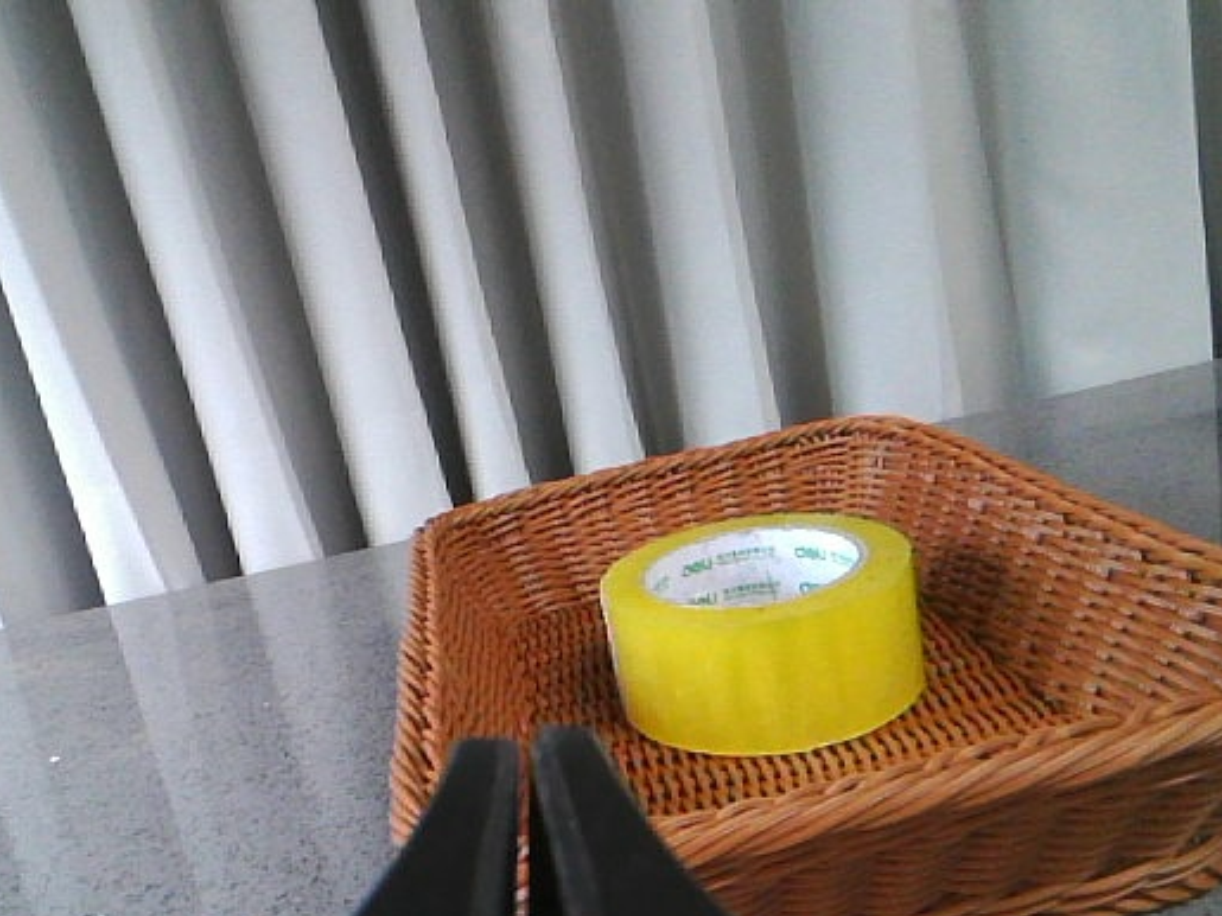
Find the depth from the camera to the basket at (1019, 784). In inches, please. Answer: I'd estimate 10 inches.
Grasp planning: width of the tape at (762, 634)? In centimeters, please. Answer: Roughly 11 centimeters.
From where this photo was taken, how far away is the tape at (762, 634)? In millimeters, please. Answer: Depth: 377 millimeters.
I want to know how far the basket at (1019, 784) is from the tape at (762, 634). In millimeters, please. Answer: They're about 128 millimeters apart.
